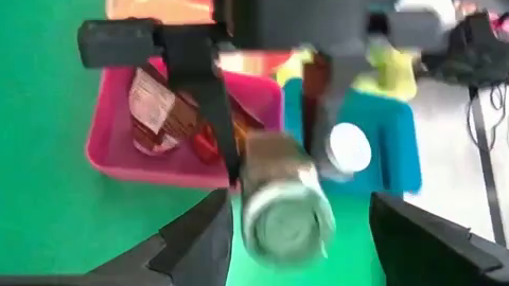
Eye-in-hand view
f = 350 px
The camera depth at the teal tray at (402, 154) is 458 mm.
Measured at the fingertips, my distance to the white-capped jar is 243 mm.
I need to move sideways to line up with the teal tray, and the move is 159 mm right.
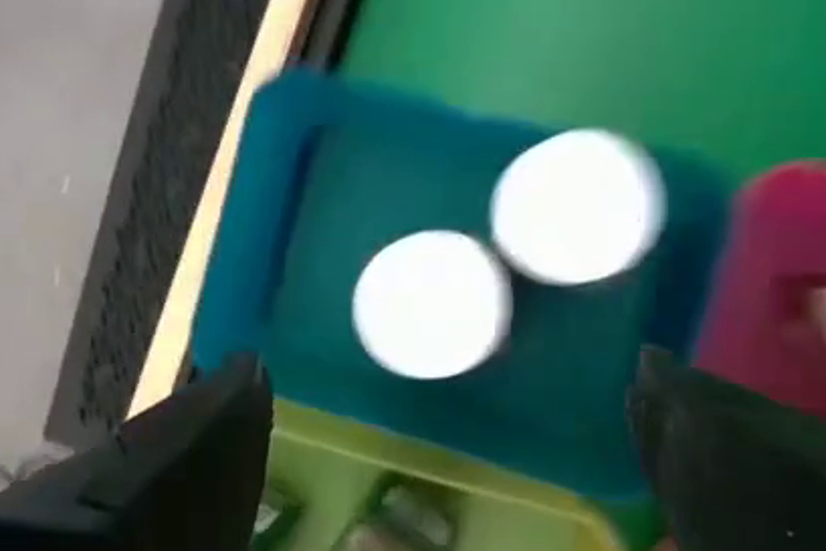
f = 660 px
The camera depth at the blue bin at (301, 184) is 304 mm.
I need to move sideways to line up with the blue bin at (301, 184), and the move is 51 mm left.
